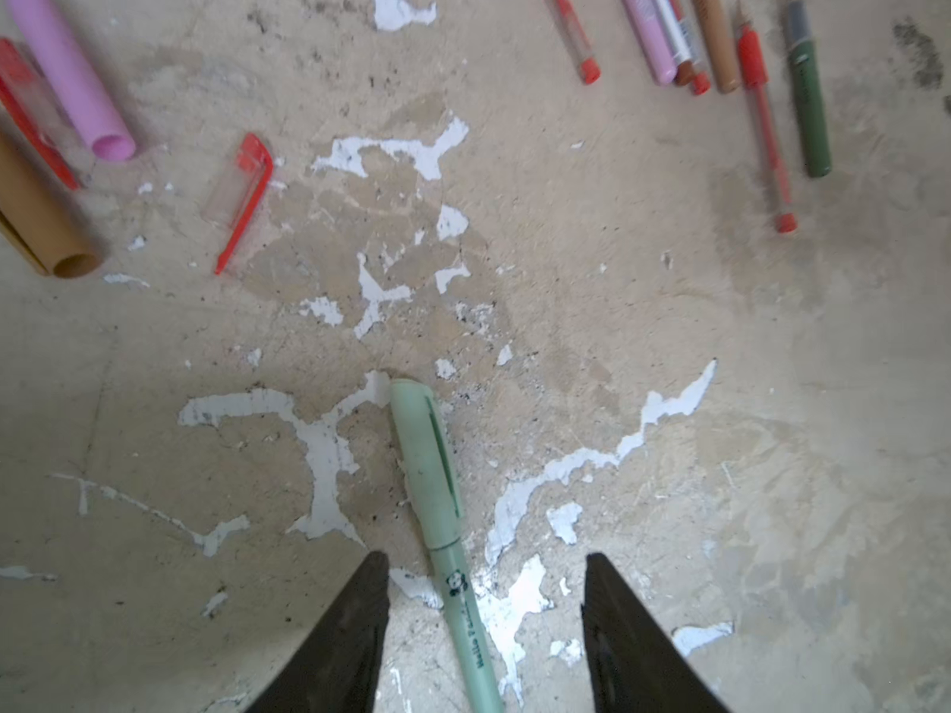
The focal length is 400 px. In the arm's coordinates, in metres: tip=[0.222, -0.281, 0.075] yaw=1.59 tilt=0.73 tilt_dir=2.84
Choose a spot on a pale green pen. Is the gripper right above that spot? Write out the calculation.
Pale green pen: pixel (431, 476)
Where the gripper would land: (443, 539)
Offset right in the picture ≈ -0.005 m
Offset up in the picture ≈ 0.020 m
Picture right, in the arm's axes = (cos(yaw), sin(yaw)) = (cos(1.59), sin(1.59)) = (-0.019, 1.000)
Picture up, in the arm's axes = (-sin(yaw), cos(yaw)) = (-1.000, -0.019)
Move = offset right · picture right + offset up · picture up = -0.005 · (-0.019, 1.000) + 0.020 · (-1.000, -0.019) = (-0.020, -0.005) m
New position = tip + move = (0.222, -0.281) + (-0.020, -0.005) = (0.202, -0.286) m
Distance to move = √((-0.020)² + (-0.005)²) = 0.021 m
Lined up (within 0.02 m)? 0.021 ≥ 0.02, so no
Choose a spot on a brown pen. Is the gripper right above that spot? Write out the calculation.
Brown pen: pixel (724, 70)
Where the gripper would land: (443, 539)
Offset right in the picture ≈ 0.158 m
Offset up in the picture ≈ 0.225 m
Picture right, in the arm's axes = (cos(yaw), sin(yaw)) = (cos(1.59), sin(1.59)) = (-0.019, 1.000)
Picture up, in the arm's axes = (-sin(yaw), cos(yaw)) = (-1.000, -0.019)
Move = offset right · picture right + offset up · picture up = 0.158 · (-0.019, 1.000) + 0.225 · (-1.000, -0.019) = (-0.228, 0.154) m
New position = tip + move = (0.222, -0.281) + (-0.228, 0.154) = (-0.006, -0.127) m
Distance to move = √((-0.228)² + 0.154²) = 0.275 m
Lined up (within 0.02 m)? 0.275 ≥ 0.02, so no
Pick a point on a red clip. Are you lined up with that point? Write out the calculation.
Red clip: pixel (19, 85)
Where the gripper would land: (443, 539)
Offset right in the picture ≈ -0.146 m
Offset up in the picture ≈ 0.143 m
Picture right, in the arm's axes = (cos(yaw), sin(yaw)) = (cos(1.59), sin(1.59)) = (-0.019, 1.000)
Picture up, in the arm's axes = (-sin(yaw), cos(yaw)) = (-1.000, -0.019)
Move = offset right · picture right + offset up · picture up = -0.146 · (-0.019, 1.000) + 0.143 · (-1.000, -0.019) = (-0.140, -0.149) m
New position = tip + move = (0.222, -0.281) + (-0.140, -0.149) = (0.082, -0.430) m
Distance to move = √((-0.140)² + (-0.149)²) = 0.204 m
Lined up (within 0.02 m)? 0.204 ≥ 0.02, so no
